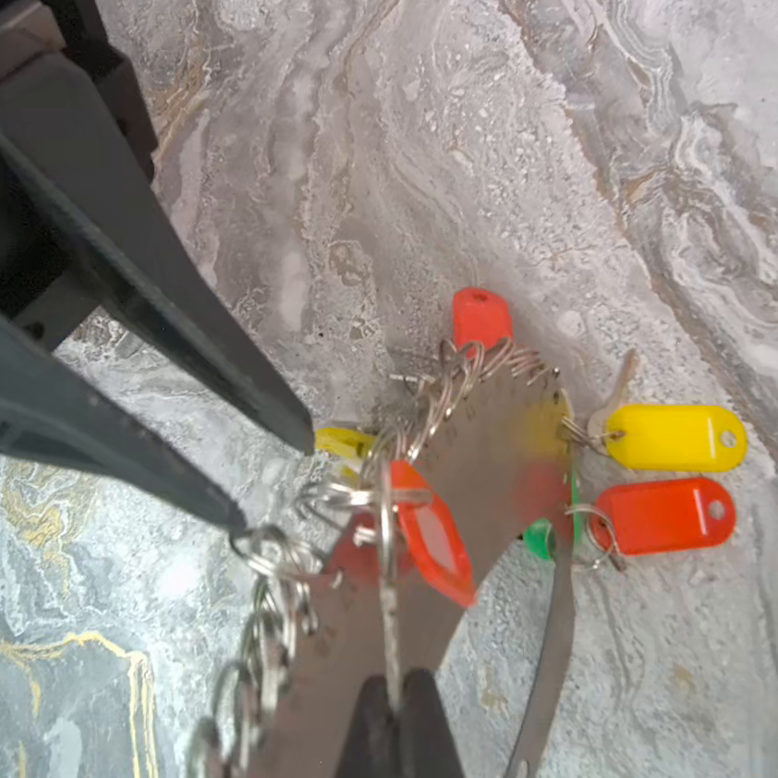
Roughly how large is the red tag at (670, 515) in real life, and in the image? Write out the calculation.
Actual size ≈ 4.0 cm
Edge pixels: (612, 522), (734, 508)
Size in the image = √((734 − 612)² + (522 − 508)²) = 123 px
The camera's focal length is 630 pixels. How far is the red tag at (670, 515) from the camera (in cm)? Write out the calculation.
Depth = focal length × actual size ÷ size in the image = 630 × 4.0 ÷ 123 = 20.5 cm
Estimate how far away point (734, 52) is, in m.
0.271
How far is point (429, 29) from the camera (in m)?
0.293
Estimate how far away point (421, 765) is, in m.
0.074
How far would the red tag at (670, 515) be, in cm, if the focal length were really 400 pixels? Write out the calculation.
Depth = focal length × actual size ÷ size in the image = 400 × 4.0 ÷ 123 = 13.0 cm
